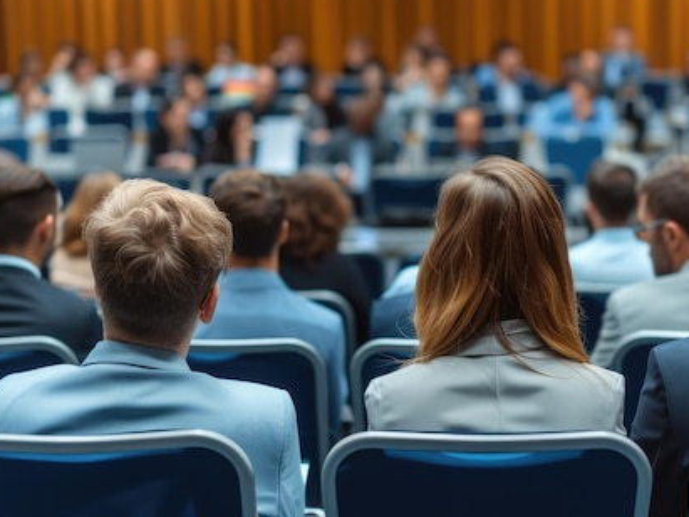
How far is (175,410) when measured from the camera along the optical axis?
7.40ft

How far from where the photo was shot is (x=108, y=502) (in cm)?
213

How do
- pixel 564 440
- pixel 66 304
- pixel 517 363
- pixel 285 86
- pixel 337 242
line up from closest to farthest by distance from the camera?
1. pixel 564 440
2. pixel 517 363
3. pixel 66 304
4. pixel 337 242
5. pixel 285 86

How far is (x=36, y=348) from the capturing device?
317 centimetres

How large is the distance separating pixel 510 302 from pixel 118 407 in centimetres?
71

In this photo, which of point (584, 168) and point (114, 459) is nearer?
point (114, 459)

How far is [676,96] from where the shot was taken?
14.8m

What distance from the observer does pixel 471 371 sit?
235 cm

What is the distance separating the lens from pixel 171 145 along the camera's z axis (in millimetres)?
10809

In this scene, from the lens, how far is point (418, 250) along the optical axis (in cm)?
604

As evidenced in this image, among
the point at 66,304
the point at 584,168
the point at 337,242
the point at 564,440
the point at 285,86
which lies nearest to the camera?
the point at 564,440

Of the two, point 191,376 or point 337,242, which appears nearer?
point 191,376

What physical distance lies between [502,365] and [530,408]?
0.09 m

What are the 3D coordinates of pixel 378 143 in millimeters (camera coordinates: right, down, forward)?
(269, -919, 10991)

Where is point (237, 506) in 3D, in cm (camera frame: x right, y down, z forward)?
(-17, 39, 214)

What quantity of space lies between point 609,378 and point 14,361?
147 cm

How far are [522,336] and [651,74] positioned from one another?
16.7 meters

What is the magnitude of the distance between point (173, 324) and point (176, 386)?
4.6 inches

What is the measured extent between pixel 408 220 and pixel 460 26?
12.7 metres

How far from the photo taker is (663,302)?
356 centimetres

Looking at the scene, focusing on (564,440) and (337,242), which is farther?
(337,242)

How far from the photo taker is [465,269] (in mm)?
2433

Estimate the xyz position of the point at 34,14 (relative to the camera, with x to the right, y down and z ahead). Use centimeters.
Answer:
(-445, -350, 1992)
